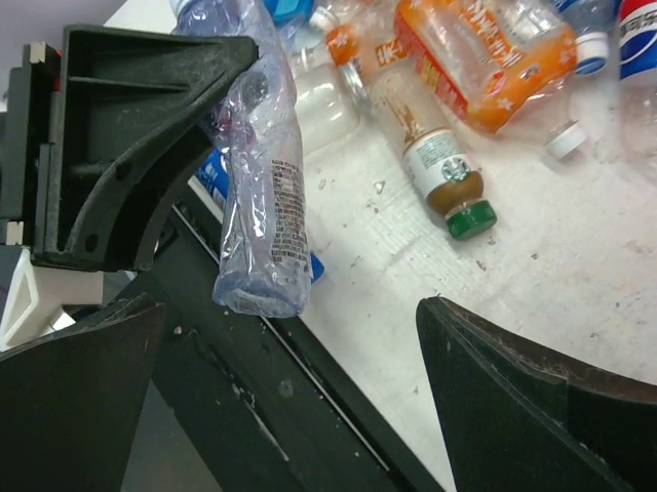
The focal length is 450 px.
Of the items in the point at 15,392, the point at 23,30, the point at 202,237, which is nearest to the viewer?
the point at 15,392

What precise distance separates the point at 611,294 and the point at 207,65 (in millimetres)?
360

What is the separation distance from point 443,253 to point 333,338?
13.0 cm

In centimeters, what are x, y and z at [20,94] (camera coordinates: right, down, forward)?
(-12.7, -6.3, 17.3)

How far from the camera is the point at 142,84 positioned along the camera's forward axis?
18.4 cm

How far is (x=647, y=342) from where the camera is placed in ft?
1.196

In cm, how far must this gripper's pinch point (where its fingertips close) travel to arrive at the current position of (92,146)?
11.3

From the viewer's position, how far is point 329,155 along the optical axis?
1.552 feet

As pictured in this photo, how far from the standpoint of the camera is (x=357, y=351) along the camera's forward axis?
0.417 metres

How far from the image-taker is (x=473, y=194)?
382mm

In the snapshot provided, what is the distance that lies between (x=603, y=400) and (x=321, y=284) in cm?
38.1

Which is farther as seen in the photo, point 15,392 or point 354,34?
point 354,34

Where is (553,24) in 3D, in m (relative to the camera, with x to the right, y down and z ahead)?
(0.181, -0.179, 0.369)

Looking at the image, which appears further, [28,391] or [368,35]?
[368,35]

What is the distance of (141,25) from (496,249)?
0.539 m

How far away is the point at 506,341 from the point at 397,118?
1.121ft

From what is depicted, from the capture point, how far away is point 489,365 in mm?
98

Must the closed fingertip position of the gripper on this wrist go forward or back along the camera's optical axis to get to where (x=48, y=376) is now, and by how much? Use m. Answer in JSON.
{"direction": "back", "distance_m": 0.070}

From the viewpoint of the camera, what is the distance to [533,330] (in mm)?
386

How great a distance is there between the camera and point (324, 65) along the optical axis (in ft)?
1.411

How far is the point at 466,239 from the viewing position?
416 mm

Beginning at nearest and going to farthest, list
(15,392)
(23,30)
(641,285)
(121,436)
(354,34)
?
(15,392), (121,436), (641,285), (354,34), (23,30)

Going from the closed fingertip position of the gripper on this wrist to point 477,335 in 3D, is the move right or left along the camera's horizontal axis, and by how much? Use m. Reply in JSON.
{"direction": "right", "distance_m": 0.048}

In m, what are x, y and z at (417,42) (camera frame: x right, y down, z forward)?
(0.077, -0.177, 0.392)

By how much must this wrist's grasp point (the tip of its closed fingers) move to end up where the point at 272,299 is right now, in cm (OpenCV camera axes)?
(-0.7, 0.2, 1.4)

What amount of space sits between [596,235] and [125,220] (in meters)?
0.373
